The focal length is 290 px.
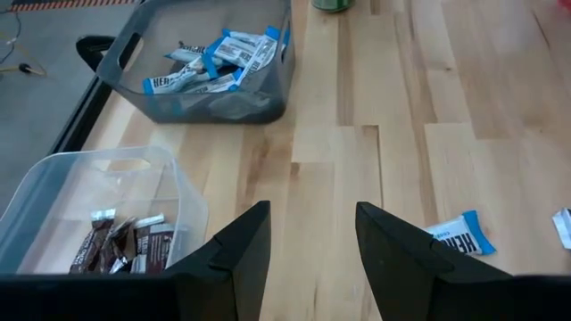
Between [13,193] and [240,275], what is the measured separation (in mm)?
2011

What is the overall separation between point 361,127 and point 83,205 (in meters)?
0.31

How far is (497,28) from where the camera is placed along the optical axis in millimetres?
330

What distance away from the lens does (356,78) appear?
1.093 ft

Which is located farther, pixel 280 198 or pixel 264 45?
pixel 264 45

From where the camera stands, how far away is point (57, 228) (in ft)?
1.01

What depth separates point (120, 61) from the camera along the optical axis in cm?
32.7

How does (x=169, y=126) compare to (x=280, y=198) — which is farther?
(x=169, y=126)

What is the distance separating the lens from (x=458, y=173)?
256 millimetres

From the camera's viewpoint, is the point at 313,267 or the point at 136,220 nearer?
the point at 313,267

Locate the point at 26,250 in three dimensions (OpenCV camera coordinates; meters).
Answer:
(-0.271, 0.090, 0.297)

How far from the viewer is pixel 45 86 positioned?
1899 mm

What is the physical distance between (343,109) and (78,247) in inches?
12.18

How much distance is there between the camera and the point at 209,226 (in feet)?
0.90

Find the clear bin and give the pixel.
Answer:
(98, 222)

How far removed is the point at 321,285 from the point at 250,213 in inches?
6.55

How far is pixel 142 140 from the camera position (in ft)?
1.15

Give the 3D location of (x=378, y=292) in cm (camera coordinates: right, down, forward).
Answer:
(2.7, 3.8, 8.5)
